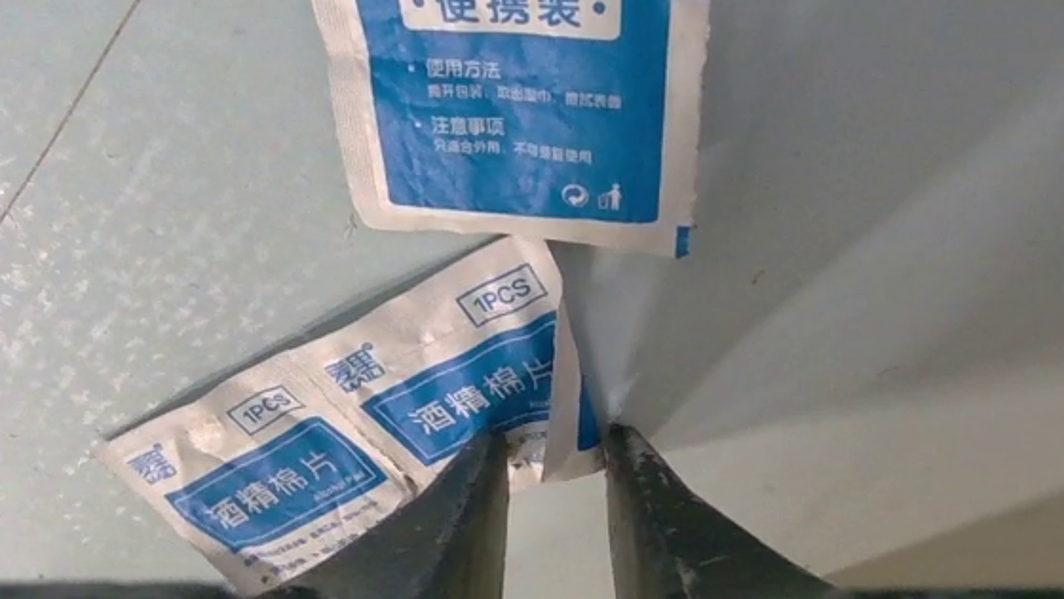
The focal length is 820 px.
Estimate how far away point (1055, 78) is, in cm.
10.7
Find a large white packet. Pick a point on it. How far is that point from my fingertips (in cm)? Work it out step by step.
Where the fingertips would meet: at (556, 440), depth ≈ 14.9 cm
Large white packet: at (515, 61), depth ≈ 10.1 cm
Ahead = object depth − fingertip depth = 10.1 − 14.9 = -4.8 cm
Right of the fingertips ≈ -0.5 cm
Down from the fingertips ≈ -5.2 cm
Total distance = √(ahead² + right² + down²) = √((-4.8)² + (-0.5)² + (-5.2)²) = 7.1 cm
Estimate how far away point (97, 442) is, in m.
0.152
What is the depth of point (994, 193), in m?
0.117
